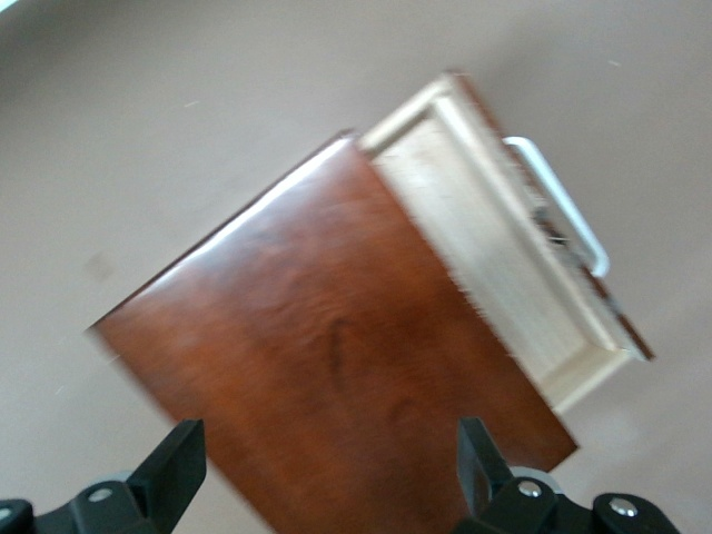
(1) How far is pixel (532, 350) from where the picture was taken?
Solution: 464 mm
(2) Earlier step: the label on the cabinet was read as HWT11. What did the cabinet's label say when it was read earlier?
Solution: The cabinet's label was read as HWT11.
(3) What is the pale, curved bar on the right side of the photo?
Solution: It is a handle attached to the front of the drawer.
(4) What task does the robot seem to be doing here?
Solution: Opening or closing a drawer
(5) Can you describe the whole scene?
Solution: A small cabinet with a glossy reddish-brown wooden top sits on a plain, light greyish surface, with its pale wooden drawer pulled open and looking empty. Two black gripper fingers reach in from the bottom of the view, and the picture is a little blurry.
